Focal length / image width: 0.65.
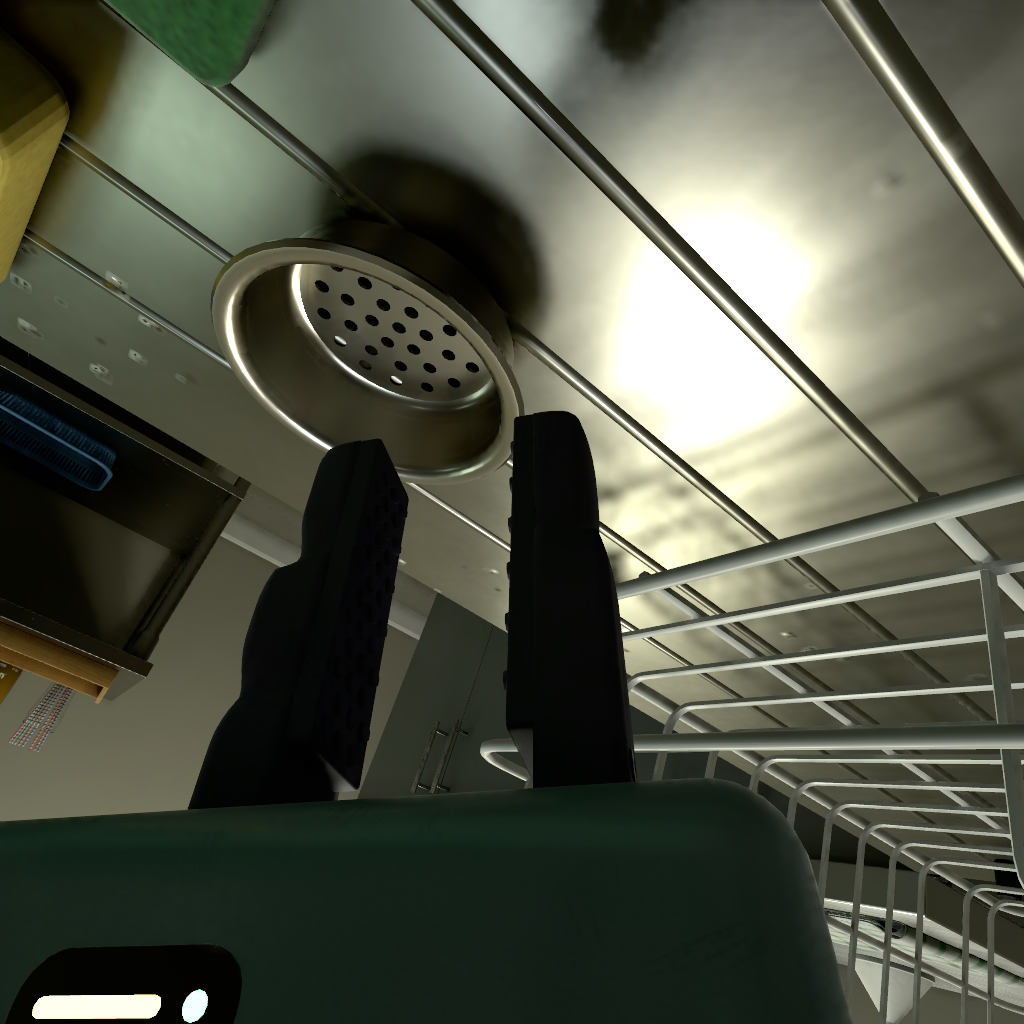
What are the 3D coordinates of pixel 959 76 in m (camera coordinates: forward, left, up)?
(0.101, -0.067, 0.065)

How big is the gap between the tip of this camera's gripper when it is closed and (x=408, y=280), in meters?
0.044

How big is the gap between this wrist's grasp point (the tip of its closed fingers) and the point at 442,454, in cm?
7.6

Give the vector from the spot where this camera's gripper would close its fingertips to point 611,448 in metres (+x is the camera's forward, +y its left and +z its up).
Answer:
(0.077, -0.028, 0.008)

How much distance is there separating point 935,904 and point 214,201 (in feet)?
2.732

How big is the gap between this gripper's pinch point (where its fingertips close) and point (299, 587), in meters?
0.044

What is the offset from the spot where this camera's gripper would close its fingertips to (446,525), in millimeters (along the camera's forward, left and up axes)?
(145, 27, -16)

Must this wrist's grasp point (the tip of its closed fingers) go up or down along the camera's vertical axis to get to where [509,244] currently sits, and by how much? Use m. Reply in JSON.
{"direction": "up", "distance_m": 0.048}

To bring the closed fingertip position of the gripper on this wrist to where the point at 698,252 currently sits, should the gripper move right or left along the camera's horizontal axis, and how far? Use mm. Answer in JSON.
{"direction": "right", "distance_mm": 36}

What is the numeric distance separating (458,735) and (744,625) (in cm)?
145.2

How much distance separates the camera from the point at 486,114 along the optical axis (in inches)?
4.96

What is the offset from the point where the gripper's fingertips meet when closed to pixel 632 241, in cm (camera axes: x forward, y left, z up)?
(2.0, -2.3, 4.5)

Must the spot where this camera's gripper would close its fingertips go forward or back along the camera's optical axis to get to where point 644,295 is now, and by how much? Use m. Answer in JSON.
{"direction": "forward", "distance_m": 0.030}

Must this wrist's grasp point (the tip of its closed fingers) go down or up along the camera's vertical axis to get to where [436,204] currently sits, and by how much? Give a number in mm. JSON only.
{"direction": "up", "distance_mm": 55}

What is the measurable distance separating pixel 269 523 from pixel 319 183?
2538 millimetres

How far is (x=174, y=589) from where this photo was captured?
1.689 m

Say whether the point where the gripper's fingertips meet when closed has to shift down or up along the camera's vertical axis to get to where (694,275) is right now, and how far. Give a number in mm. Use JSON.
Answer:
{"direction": "up", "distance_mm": 38}

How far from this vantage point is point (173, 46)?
122 mm

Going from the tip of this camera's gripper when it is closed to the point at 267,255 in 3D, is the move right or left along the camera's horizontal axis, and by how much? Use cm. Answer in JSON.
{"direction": "left", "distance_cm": 5.1}

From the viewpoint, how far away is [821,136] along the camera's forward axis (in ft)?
0.370
